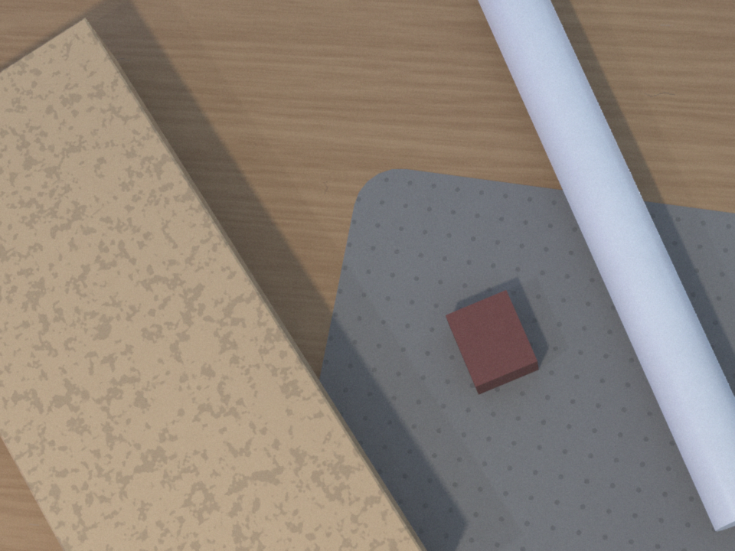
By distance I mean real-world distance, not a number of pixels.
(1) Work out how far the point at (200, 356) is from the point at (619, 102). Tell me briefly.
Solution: approx 186mm
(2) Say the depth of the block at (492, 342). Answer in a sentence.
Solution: It's 545mm away.
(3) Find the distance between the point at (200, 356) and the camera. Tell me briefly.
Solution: Approximately 531mm.
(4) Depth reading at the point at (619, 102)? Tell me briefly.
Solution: Maybe 579mm.
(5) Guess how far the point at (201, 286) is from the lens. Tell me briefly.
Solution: Looks like 538mm.
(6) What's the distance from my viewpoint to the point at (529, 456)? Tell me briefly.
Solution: Estimated at 548mm.
